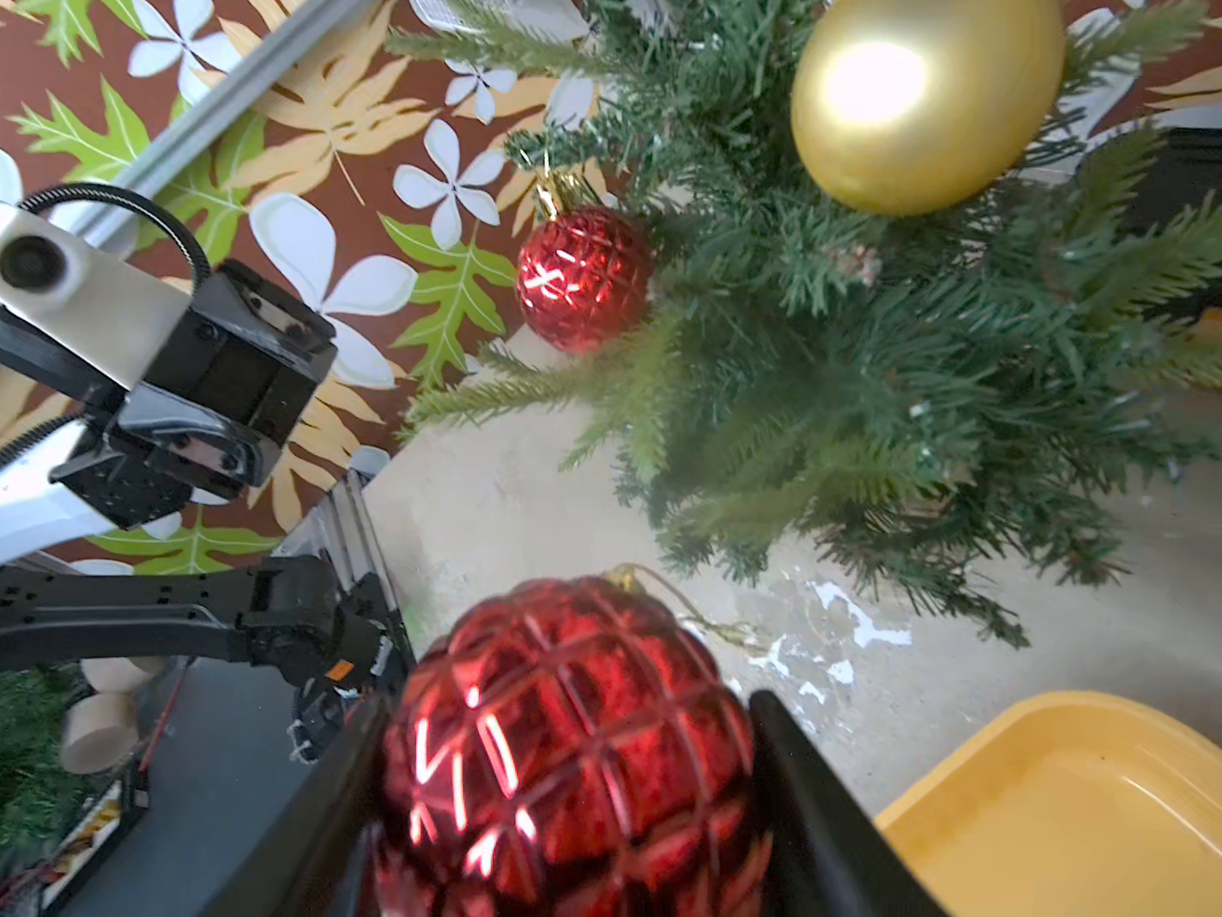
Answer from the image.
Quick check: how far is the faceted red ornament at x=568, y=743 from the red bauble at x=585, y=257? I need it in centimeters. Roughly is fine.
About 17 cm apart.
What's the red bauble at x=585, y=257's width? I need it in centimeters. Roughly is fine.
Probably around 5 cm.
Between the yellow tray and the gold ball, which is further from where the shot was taken?
Farther: the yellow tray
